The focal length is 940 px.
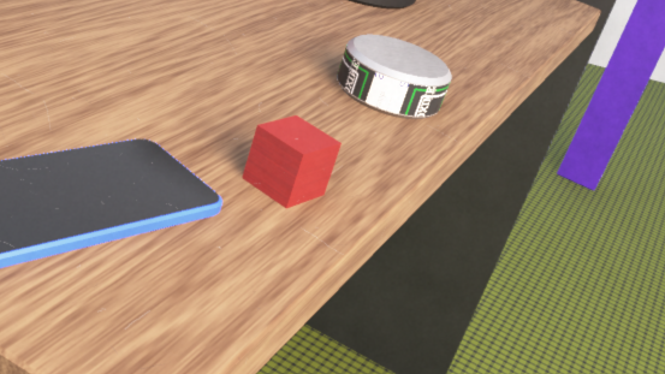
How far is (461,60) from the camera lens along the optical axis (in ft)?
2.888

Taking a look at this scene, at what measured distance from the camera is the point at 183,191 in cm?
51.0

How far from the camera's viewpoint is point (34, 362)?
375mm

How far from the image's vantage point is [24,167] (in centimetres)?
48.3

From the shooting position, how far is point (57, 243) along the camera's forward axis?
43.7 centimetres

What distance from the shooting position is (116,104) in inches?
23.46
